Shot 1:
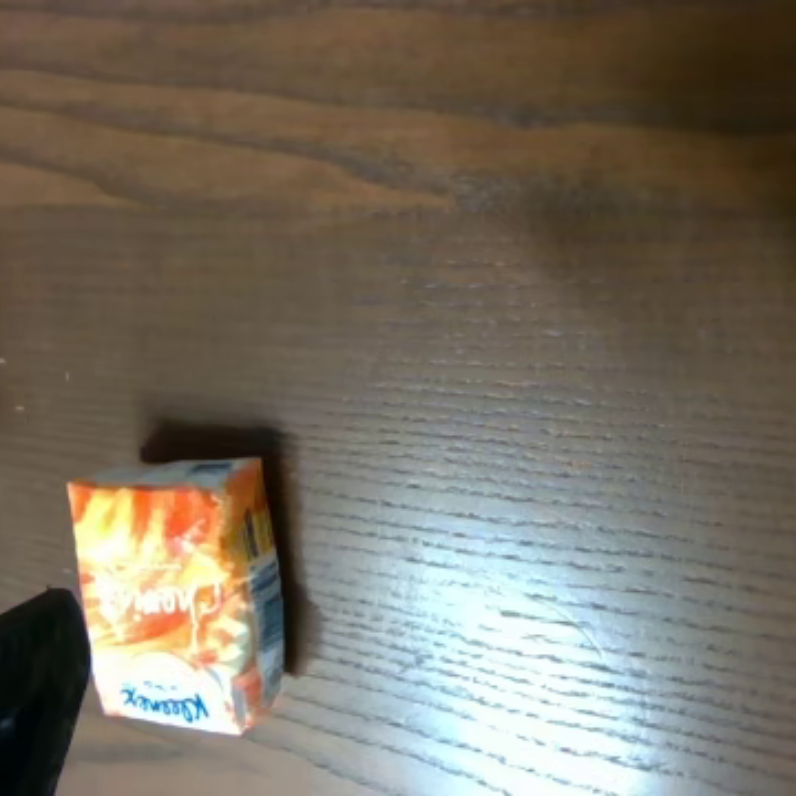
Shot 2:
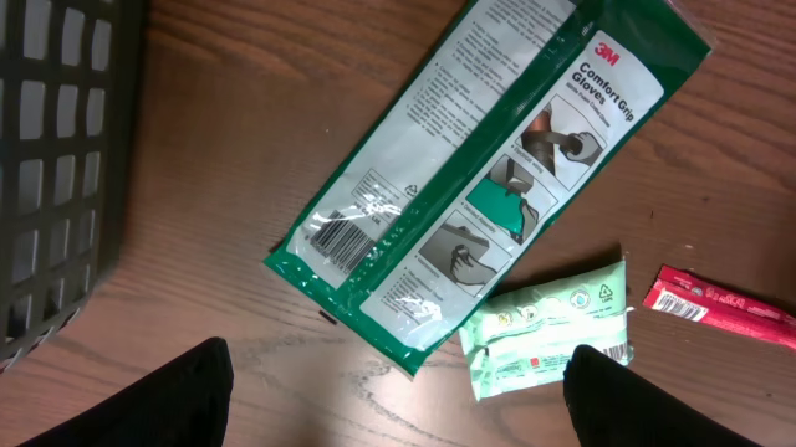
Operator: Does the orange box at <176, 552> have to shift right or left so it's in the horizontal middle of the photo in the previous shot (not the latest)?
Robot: right
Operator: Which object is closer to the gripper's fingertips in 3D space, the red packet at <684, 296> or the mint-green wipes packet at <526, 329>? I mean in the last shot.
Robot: mint-green wipes packet
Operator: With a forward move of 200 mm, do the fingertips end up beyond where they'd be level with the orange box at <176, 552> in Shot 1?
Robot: Yes
